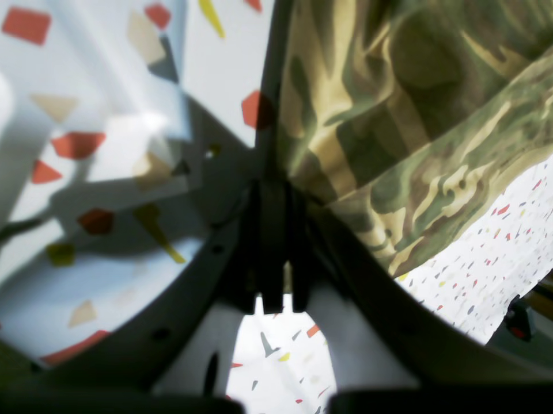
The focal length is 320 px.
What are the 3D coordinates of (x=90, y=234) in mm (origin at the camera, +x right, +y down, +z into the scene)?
(-59, 9, 101)

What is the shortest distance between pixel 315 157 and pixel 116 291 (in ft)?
0.288

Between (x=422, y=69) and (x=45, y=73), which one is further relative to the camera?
(x=422, y=69)

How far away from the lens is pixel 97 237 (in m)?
0.103

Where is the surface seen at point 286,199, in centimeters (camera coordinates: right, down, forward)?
(0.3, -0.3, 10.2)

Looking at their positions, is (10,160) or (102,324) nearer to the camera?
(10,160)

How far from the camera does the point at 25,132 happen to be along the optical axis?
79 millimetres

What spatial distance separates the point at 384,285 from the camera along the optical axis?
0.067 m

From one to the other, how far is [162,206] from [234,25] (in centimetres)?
6.3

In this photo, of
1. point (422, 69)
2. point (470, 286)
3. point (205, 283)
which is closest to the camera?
point (205, 283)

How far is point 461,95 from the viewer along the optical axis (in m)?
0.144

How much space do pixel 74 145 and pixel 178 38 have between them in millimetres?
41

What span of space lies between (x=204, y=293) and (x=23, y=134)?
0.061m

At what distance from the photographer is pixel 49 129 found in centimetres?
8.2

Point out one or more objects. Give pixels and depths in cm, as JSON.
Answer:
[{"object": "T-shirt", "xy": [418, 115], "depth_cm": 14.1}]

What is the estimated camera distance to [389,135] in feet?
0.445

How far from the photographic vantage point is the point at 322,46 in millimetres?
105

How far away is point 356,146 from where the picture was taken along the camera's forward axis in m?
0.126
